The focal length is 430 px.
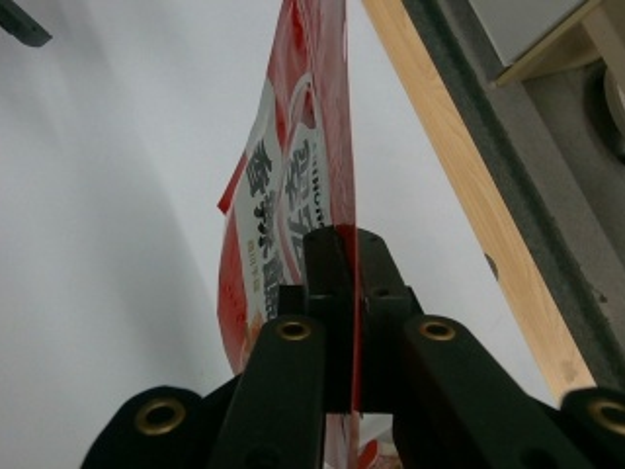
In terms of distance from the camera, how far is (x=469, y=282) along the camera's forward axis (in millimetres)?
462

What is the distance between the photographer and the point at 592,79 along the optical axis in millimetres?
1744

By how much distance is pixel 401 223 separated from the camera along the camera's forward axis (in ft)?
1.49

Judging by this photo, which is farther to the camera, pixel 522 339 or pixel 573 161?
pixel 573 161

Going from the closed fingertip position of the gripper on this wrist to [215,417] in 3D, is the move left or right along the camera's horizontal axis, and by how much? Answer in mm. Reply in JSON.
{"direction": "left", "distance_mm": 19}

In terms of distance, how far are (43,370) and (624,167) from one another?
1.96 metres

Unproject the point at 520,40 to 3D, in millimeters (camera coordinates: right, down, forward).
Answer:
(683, -639, 1402)

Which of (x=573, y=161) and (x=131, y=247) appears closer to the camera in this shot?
(x=131, y=247)

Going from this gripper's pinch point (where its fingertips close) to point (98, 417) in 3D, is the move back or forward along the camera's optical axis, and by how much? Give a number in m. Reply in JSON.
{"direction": "forward", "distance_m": 0.190}

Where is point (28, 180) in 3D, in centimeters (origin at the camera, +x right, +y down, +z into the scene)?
(-23.0, -4.4, 33.6)

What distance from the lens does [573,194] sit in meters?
1.50

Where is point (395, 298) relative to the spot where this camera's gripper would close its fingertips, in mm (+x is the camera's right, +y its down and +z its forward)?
(9, 5, -34)

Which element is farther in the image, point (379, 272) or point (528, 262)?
point (528, 262)

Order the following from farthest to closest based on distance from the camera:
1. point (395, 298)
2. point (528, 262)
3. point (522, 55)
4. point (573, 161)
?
1. point (573, 161)
2. point (522, 55)
3. point (528, 262)
4. point (395, 298)

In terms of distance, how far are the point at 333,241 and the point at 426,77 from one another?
1.708ft

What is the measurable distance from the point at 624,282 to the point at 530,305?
1.24 m

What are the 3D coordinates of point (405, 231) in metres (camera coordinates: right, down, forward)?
(0.098, -0.003, 0.452)

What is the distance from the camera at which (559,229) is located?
1.42 meters

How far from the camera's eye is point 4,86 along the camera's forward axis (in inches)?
13.83

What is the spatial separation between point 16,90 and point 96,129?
71 mm

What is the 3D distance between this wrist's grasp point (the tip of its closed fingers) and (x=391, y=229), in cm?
34.3

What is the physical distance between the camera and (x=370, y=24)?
20.77 inches

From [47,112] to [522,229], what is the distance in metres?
1.35

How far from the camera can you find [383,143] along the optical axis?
47.7 centimetres

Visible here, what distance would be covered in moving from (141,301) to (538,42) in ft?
4.91

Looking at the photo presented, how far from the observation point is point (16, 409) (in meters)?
0.29

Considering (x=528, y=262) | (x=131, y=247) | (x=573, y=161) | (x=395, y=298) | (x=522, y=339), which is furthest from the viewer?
(x=573, y=161)
